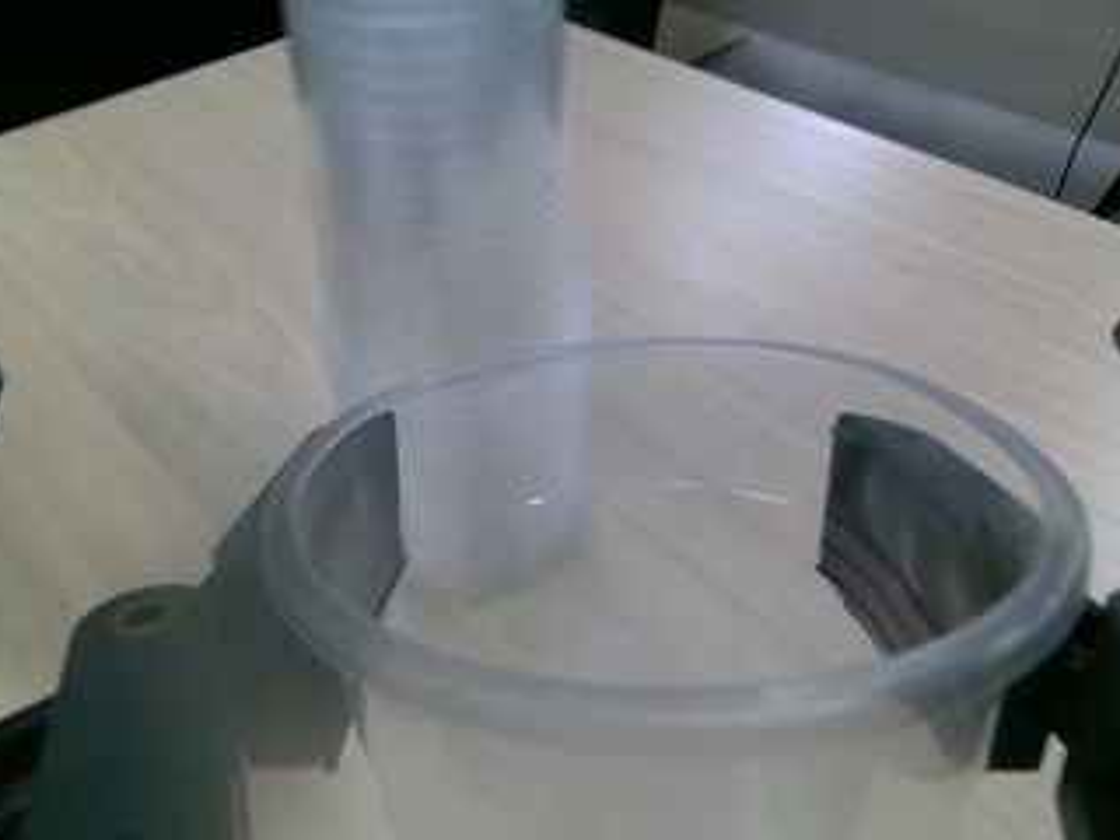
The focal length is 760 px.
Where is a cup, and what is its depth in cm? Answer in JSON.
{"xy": [687, 715], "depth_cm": 5.7}
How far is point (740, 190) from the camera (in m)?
0.40
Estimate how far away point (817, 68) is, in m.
1.91
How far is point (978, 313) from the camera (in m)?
0.34
